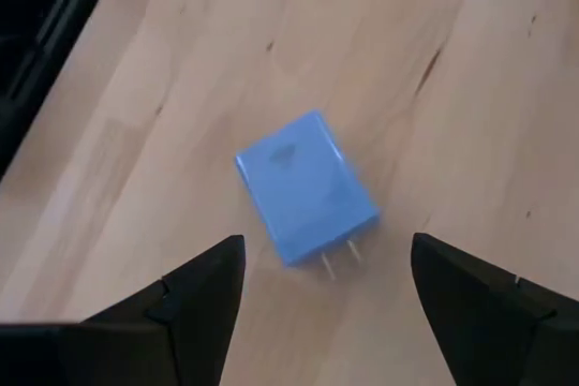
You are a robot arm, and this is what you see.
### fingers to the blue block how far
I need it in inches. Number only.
1.5

